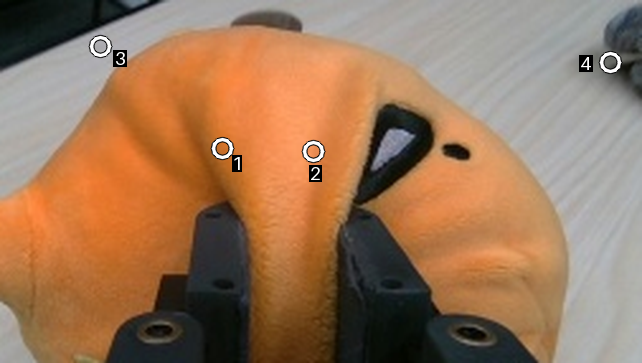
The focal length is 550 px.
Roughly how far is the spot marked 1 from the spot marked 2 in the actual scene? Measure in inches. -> 0.7 inches.
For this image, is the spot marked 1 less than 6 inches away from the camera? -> Yes.
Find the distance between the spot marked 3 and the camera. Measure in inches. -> 14.3 inches.
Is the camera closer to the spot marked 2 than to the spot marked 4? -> Yes.
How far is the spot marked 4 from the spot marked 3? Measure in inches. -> 12.7 inches.
